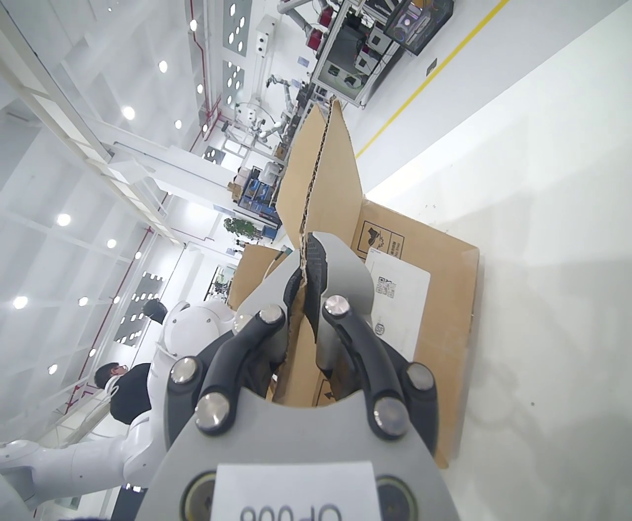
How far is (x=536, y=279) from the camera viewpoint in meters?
0.21

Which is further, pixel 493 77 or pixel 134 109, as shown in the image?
pixel 134 109

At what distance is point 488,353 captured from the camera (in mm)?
234

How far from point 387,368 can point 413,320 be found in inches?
6.28

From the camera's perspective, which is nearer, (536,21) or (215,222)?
(536,21)

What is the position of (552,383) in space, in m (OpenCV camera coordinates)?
(0.200, 0.109, 0.174)

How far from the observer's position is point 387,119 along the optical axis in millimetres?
2505

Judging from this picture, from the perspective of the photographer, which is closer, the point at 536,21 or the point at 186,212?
the point at 536,21

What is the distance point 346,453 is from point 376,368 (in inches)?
0.87

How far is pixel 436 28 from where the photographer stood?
6.776 ft

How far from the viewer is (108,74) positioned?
4.50 metres

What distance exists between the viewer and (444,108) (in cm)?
157.6

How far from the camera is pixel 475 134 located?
0.36m

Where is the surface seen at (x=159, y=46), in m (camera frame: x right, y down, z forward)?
(-3.532, -4.834, 5.196)

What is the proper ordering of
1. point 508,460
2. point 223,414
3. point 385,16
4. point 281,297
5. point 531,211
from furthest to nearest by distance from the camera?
1. point 385,16
2. point 531,211
3. point 508,460
4. point 281,297
5. point 223,414

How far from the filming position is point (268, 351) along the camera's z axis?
0.267 ft

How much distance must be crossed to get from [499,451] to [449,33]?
2831mm

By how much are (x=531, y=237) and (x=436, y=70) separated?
235.4 centimetres

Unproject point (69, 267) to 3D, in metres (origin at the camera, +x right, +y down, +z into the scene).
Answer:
(-6.129, 0.431, 5.735)

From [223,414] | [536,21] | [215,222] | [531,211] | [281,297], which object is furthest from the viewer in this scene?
[215,222]

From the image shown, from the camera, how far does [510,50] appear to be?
1.16 meters

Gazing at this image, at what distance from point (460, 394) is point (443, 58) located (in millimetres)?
2521

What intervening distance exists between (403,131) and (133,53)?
253.38 inches
